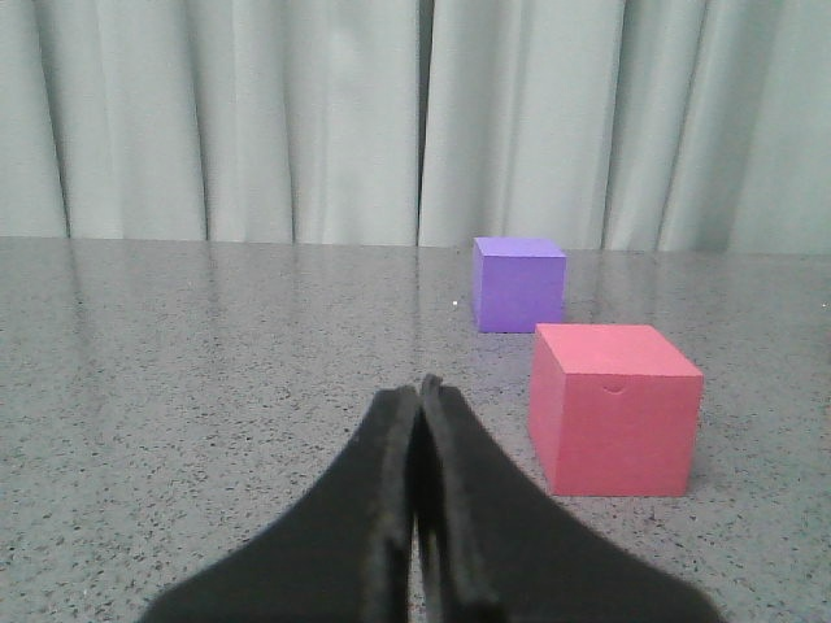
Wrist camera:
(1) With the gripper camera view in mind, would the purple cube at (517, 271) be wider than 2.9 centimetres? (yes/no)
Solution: Yes.
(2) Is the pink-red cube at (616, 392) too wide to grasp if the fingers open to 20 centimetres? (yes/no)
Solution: No.
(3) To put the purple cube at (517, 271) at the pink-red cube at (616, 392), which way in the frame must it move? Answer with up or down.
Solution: down
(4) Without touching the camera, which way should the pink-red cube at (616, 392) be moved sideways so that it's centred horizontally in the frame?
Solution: left
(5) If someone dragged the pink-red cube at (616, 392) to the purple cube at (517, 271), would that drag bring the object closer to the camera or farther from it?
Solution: farther
